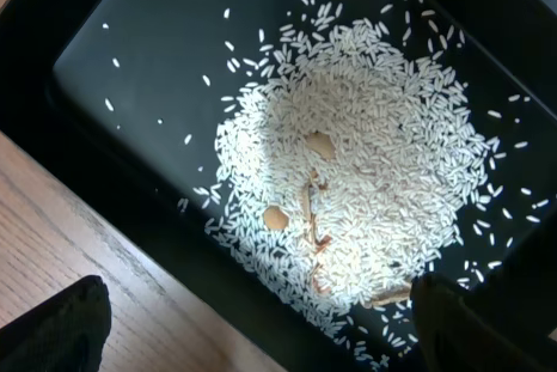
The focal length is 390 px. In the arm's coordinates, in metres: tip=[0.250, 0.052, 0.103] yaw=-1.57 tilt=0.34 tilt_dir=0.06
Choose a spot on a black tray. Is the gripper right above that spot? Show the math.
Black tray: pixel (123, 166)
Going straight down, the gripper lands at: (260, 197)
Gap right in the picture ≈ -0.073 m
Gap up in the picture ≈ 0.015 m
Picture right, in the arm's axes = (cos(yaw), sin(yaw)) = (cos(-1.57), sin(-1.57)) = (0.001, -1.000)
Picture up, in the arm's axes = (-sin(yaw), cos(yaw)) = (1.000, 0.001)
Move = gap right × picture right + gap up × picture up = -0.073 × (0.001, -1.000) + 0.015 × (1.000, 0.001) = (0.015, 0.073) m
Goal = tip + move = (0.250, 0.052) + (0.015, 0.073) = (0.265, 0.125) m
Length of the move = √(0.015² + 0.073²) = 0.075 m
Lined up (within 0.02 m)? 0.075 ≥ 0.02, so no
